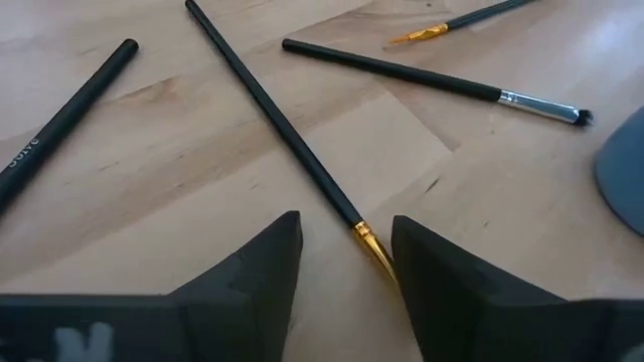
> End effector frame, image vertical: up or down toward the brush shaft at (444, 81)?
Up.
> End effector frame, image vertical: up or down toward the thin black paintbrush at (283, 126)?
Up.
> If the gripper were to line up with the brush shaft at (444, 81), would it shift left or right?
Right.
